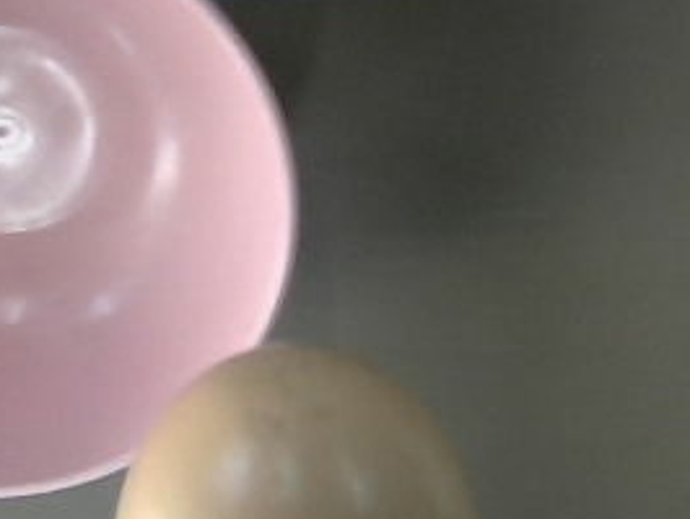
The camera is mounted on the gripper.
- How much distance separates the camera from the point at x=99, y=473? Round it.
- approximately 10 in
- Could you estimate how far the point at x=597, y=193 is from the camera? Round it.
- approximately 12 in
- I need to know if the point at x=216, y=517 is closer than 2.9 in to the camera.
- no
- What distance is the point at x=188, y=390 from the camera at? Round it.
- approximately 6 in
- So how far away from us is the point at x=452, y=460 in this picture? Round it.
- approximately 6 in
- What depth does the camera see the point at x=634, y=429 at? Round it.
- approximately 13 in
- Can you tell if the point at x=559, y=473 is more than 30 in away from the camera?
- no
- How far does the point at x=597, y=193 sit from the point at x=188, y=390? Round it.
- approximately 7 in
